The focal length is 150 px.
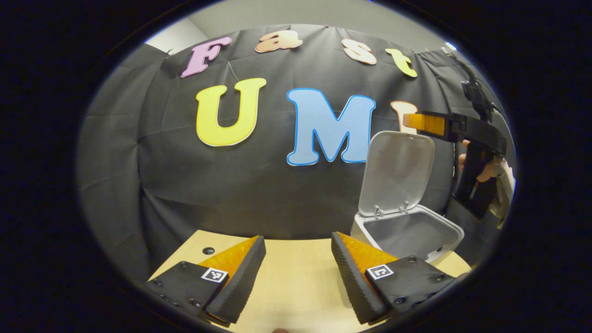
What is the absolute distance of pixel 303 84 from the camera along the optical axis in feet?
1.62

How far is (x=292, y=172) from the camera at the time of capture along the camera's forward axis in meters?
0.56

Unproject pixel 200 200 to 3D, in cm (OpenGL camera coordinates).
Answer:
(-43.7, -15.8, -56.9)

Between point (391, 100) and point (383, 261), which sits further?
point (391, 100)

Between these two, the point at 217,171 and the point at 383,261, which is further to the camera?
the point at 217,171

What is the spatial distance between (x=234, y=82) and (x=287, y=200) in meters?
0.61

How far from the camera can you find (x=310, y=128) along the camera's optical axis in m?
0.52

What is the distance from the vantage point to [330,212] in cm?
59.4

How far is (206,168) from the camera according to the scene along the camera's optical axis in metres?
0.54

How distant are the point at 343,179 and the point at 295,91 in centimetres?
43.6

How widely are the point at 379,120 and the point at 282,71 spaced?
1.535 ft

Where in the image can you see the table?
(296, 286)

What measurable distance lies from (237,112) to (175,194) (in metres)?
0.56

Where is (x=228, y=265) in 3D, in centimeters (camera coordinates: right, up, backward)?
(-4.8, -7.6, -7.7)

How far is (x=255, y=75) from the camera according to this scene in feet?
1.58

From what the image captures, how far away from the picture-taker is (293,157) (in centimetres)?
53.9

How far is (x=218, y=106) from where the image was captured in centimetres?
50.3
